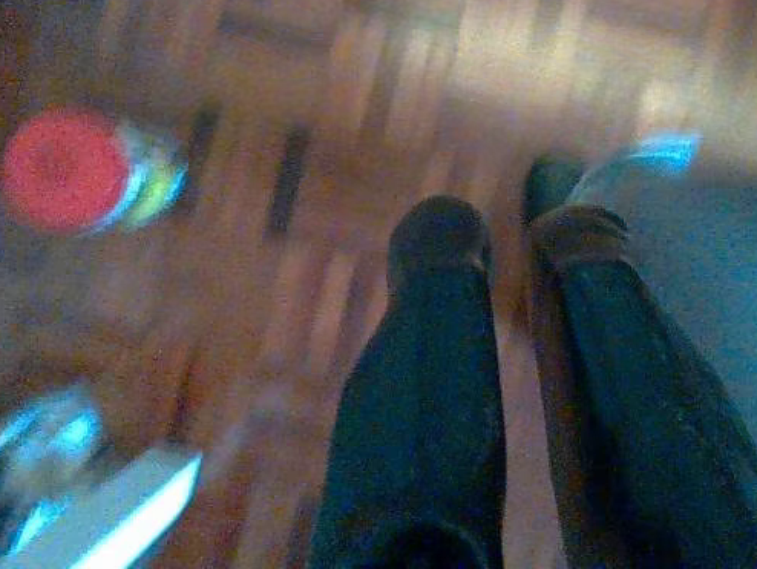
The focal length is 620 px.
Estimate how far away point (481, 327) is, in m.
0.073
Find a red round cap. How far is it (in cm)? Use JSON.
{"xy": [65, 163], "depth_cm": 51.4}
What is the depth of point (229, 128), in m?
0.643
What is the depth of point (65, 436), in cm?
62.2
